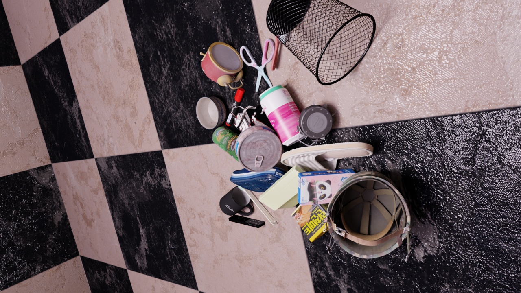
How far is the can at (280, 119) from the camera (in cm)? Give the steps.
Edge pixels: (268, 89), (298, 141)
Real span across the line of sight ≈ 17.4 cm
Span in pixels = sqrt((298 - 268)^2 + (141 - 89)^2) = 60 px
Focal length ≈ 370 px
Depth = focal length * real span / span in pixels = 370 * 17.4 / 60 = 107.3 cm
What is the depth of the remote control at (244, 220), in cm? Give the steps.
Edge pixels: (229, 217), (264, 225)
Real span across the line of sight ≈ 12.7 cm
Span in pixels = sqrt((264 - 229)^2 + (225 - 217)^2) = 36 px
Depth = focal length * real span / span in pixels = 370 * 12.7 / 36 = 130.5 cm
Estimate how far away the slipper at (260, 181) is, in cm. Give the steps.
Edge pixels: (230, 177), (283, 174)
Real span across the line of sight ≈ 17.4 cm
Span in pixels = sqrt((283 - 230)^2 + (177 - 174)^2) = 53 px
Depth = focal length * real span / span in pixels = 370 * 17.4 / 53 = 121.5 cm
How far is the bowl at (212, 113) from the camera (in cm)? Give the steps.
Edge pixels: (211, 96), (211, 129)
Real span across the line of sight ≈ 11.4 cm
Span in pixels = 129 - 96 = 33 px
Depth = focal length * real span / span in pixels = 370 * 11.4 / 33 = 127.8 cm
